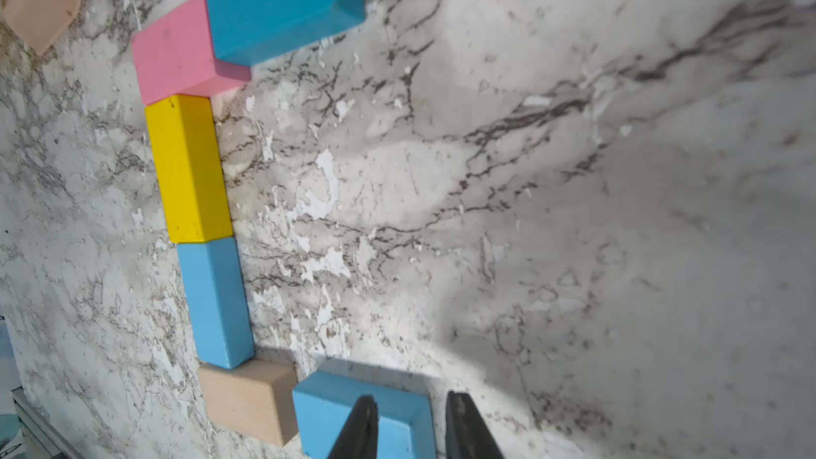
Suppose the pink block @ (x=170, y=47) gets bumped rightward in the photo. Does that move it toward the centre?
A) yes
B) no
A
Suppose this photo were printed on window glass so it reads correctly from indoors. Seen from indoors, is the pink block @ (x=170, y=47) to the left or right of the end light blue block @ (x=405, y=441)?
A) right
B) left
B
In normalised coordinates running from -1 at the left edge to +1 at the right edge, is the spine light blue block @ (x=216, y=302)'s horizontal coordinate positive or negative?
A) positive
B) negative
B
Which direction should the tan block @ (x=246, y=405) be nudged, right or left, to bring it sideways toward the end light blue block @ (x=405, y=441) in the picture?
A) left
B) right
B
